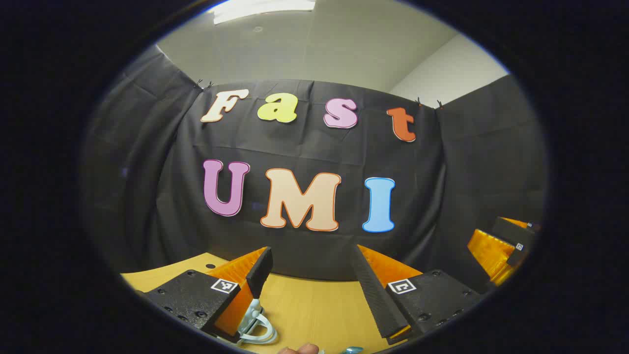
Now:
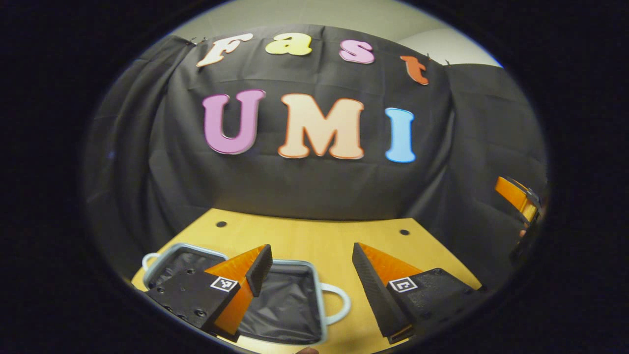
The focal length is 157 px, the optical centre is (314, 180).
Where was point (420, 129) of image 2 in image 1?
[403, 194]
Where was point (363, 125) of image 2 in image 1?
[340, 199]
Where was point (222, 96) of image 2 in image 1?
[217, 163]
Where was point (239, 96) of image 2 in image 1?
[230, 166]
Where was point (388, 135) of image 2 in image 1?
[366, 207]
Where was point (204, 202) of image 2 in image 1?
[200, 245]
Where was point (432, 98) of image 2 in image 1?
[418, 156]
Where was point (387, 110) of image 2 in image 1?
[366, 180]
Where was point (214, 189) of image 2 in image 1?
[208, 237]
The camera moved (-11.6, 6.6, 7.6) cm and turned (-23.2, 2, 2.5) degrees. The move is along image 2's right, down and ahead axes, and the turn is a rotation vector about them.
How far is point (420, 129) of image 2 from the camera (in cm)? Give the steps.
In image 1: (403, 194)
Lens distortion: too large to triangulate
Depth ≈ 60.1 cm
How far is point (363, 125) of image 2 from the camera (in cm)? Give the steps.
In image 1: (340, 199)
Lens distortion: too large to triangulate
Depth ≈ 58.7 cm
